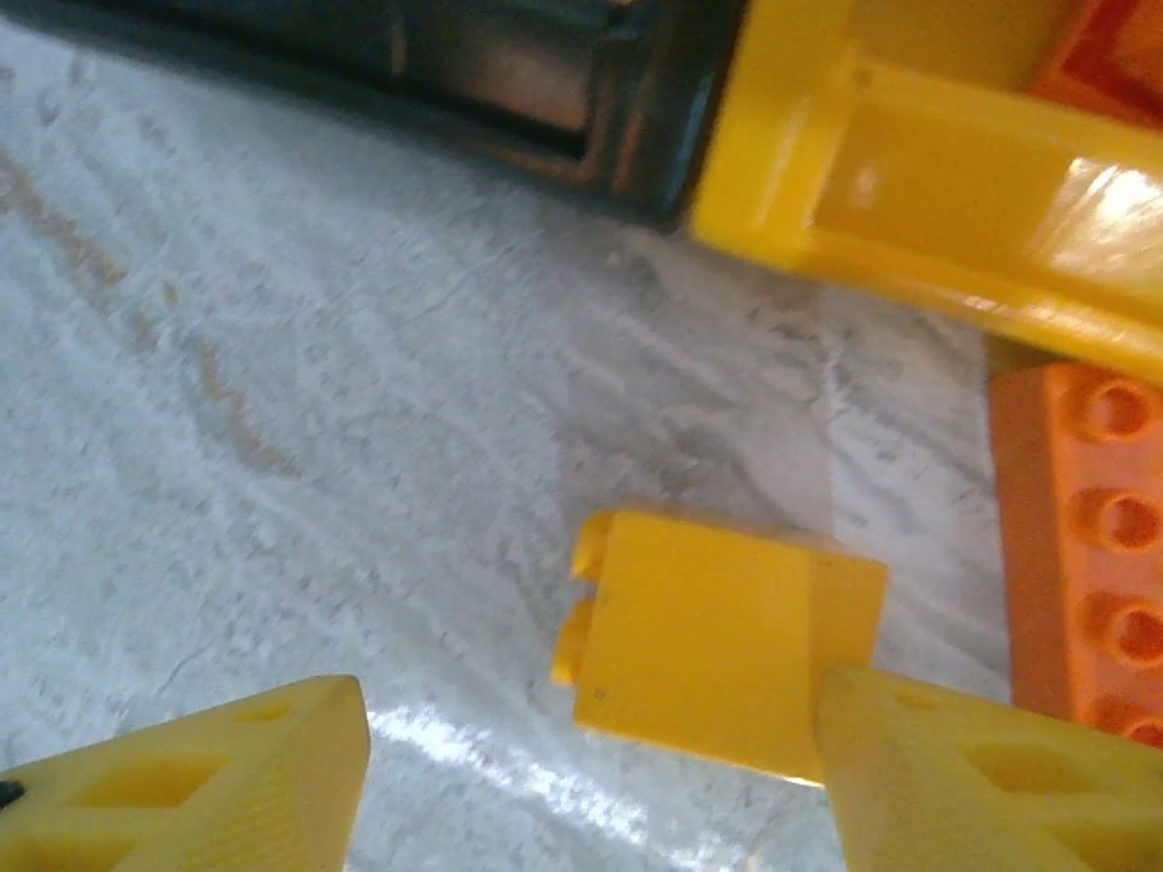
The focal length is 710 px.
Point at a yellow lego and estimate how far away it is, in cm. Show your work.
Location: (709, 636)
Opposite edges: (693, 752), (737, 532)
Size in pixels = sqrt((737 - 693)^2 + (752 - 532)^2) = 224 px
Real size ≈ 3.1 cm
Depth = focal length * real size / size in pixels = 710 * 3.1 / 224 = 9.8 cm
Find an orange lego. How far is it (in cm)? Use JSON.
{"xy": [1076, 426], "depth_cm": 10.5}
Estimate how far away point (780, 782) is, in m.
0.13
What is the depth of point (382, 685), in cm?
13.5
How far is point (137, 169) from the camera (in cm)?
14.2
